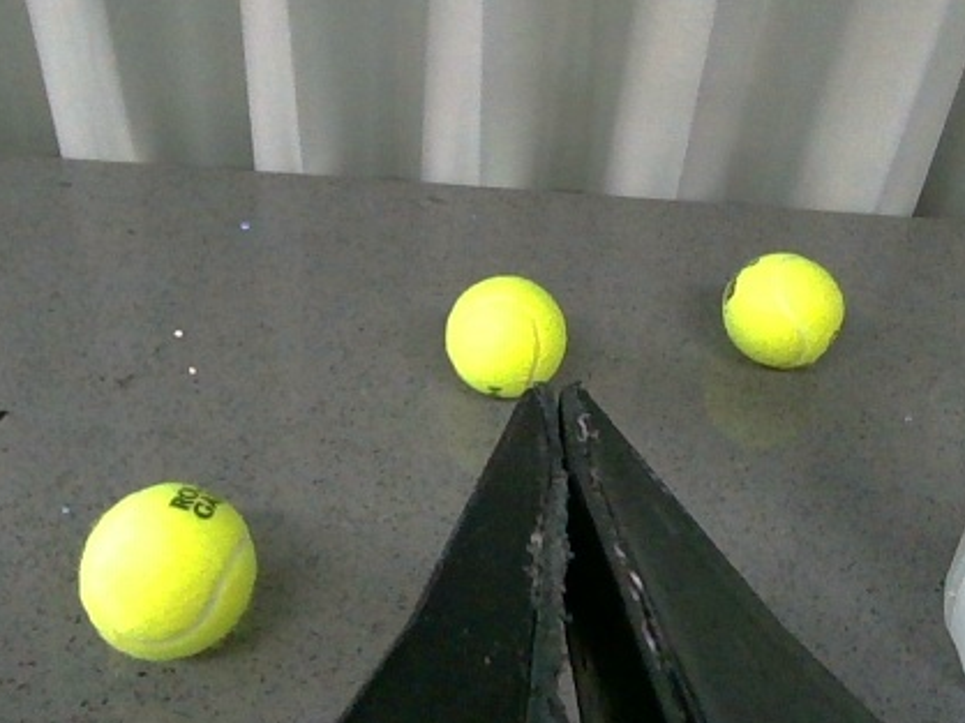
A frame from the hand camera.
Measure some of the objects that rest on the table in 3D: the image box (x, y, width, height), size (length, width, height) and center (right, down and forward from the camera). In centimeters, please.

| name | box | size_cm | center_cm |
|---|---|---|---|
| yellow tennis ball | [78, 483, 178, 178] | [6.5, 4.5, 6.4] | [-12.4, 9.1, 37.9] |

